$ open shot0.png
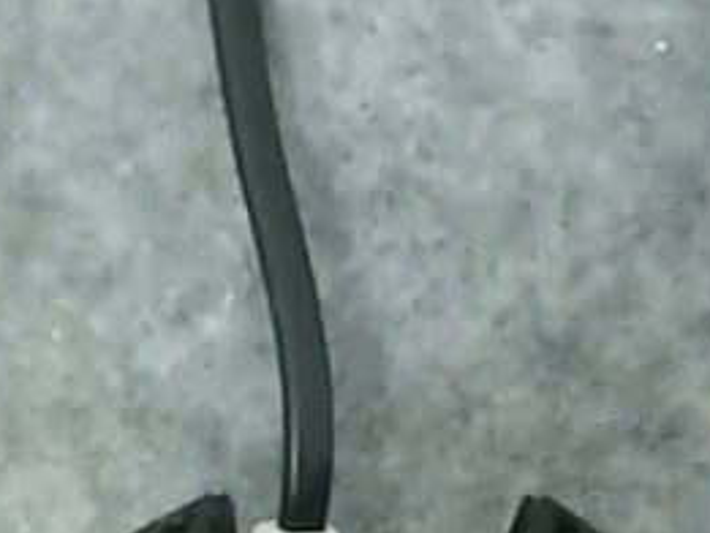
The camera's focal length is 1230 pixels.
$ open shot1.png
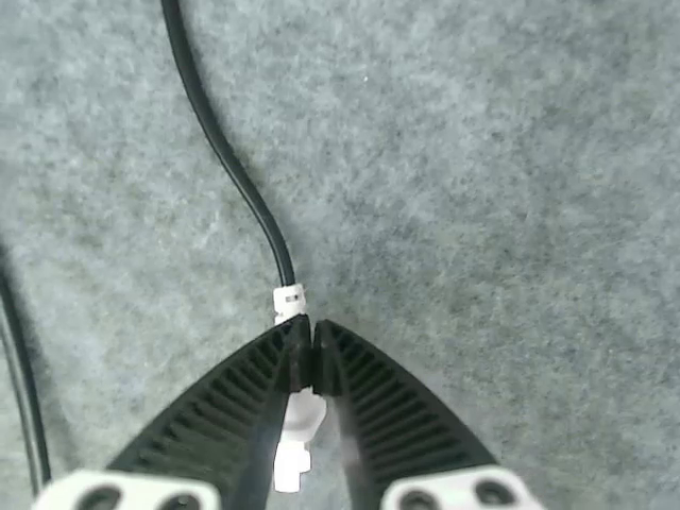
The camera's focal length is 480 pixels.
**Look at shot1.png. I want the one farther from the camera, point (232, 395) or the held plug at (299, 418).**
The held plug at (299, 418).

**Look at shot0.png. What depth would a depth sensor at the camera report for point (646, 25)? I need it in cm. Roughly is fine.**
About 14 cm.

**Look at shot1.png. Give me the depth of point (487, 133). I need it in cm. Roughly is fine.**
About 14 cm.

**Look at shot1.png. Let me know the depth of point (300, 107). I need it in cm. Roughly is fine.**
About 13 cm.

